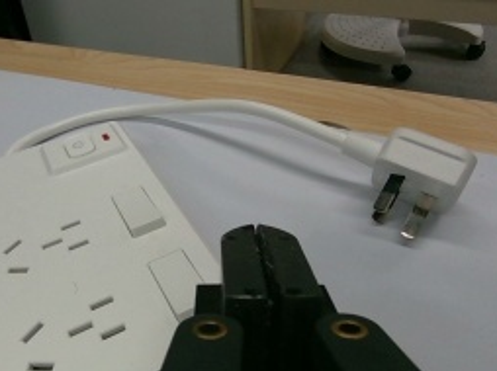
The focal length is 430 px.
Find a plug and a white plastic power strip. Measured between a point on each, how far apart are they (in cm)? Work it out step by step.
Plug: at (425, 166), depth ≈ 16.8 cm
White plastic power strip: at (89, 258), depth ≈ 15.7 cm
Gap in the image plane ≈ 13.5 cm
Depth gap = 16.8 − 15.7 = 1.1 cm
Distance = √(gap in the image plane² + depth gap²) = √(13.5² + 1.1²) = 13.5 cm
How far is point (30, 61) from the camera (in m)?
0.409
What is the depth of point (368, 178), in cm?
21.5
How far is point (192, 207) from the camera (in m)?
0.210
